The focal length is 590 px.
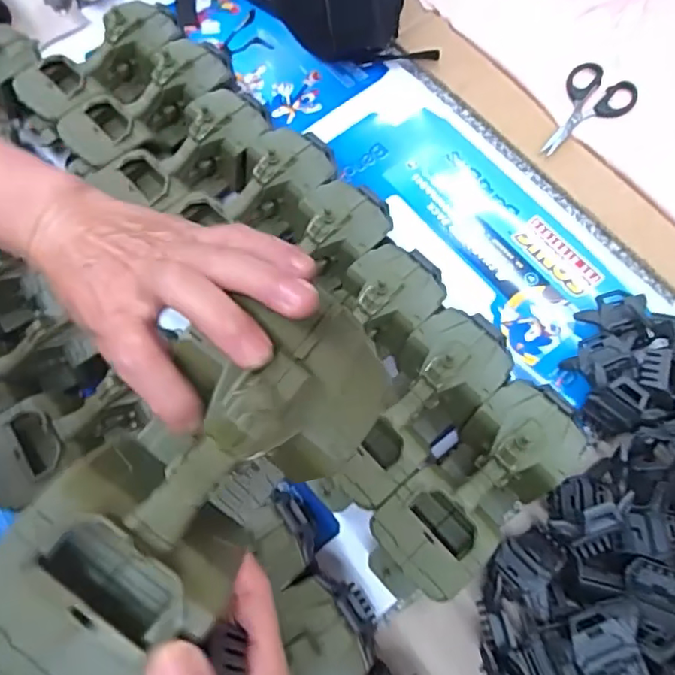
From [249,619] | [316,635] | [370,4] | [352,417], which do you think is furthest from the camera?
[370,4]

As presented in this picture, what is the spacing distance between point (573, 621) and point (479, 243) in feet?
1.109

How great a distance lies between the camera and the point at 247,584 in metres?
0.263

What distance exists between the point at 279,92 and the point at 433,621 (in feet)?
1.812

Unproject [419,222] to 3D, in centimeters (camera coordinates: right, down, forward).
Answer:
(8.3, -11.6, 59.7)

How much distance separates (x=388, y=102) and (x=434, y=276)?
0.250 metres

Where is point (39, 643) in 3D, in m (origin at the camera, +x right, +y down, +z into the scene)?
(-0.103, 0.105, 0.204)

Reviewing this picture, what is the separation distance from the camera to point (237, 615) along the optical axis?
26.0cm

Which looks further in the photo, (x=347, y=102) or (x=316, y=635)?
(x=347, y=102)

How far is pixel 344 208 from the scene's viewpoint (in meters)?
0.521

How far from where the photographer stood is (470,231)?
23.20 inches

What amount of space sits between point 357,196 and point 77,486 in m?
0.376

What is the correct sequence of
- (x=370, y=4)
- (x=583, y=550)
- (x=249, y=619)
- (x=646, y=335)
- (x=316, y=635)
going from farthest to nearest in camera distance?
(x=370, y=4)
(x=646, y=335)
(x=583, y=550)
(x=316, y=635)
(x=249, y=619)

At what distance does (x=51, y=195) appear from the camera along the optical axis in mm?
283

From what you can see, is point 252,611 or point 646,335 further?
point 646,335

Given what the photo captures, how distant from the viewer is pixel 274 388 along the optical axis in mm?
214

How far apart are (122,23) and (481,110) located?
379 millimetres

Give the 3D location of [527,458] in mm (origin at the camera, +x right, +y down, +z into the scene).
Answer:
(137, 87, 429)

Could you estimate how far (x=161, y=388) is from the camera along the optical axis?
22.0 centimetres

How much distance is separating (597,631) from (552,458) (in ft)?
0.392

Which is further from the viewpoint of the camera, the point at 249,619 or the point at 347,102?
the point at 347,102

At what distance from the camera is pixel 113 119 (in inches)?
23.53

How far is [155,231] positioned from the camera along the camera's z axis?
0.264 m
